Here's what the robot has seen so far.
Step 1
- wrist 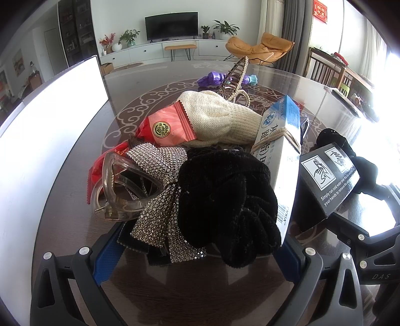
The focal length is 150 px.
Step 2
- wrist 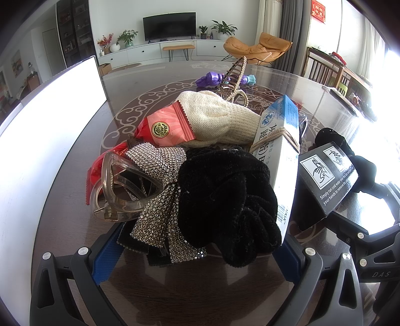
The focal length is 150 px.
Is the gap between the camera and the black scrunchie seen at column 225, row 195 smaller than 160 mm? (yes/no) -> Yes
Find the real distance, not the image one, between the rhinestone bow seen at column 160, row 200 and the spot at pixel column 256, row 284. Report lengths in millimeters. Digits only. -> 89
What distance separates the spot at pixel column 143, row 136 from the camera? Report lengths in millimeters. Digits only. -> 111
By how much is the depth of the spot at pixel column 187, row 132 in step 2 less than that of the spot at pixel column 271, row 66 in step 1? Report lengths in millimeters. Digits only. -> 1798
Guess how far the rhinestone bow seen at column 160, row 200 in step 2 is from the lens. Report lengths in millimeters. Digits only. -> 81
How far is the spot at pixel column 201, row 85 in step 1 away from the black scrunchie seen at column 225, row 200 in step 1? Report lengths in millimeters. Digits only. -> 245
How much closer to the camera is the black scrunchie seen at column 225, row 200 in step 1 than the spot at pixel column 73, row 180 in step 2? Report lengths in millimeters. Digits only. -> 70
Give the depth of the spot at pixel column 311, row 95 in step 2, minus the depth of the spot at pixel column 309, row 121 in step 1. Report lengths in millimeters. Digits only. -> 85
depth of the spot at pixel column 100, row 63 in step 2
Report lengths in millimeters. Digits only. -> 1902
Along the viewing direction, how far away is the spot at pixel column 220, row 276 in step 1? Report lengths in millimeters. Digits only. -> 89
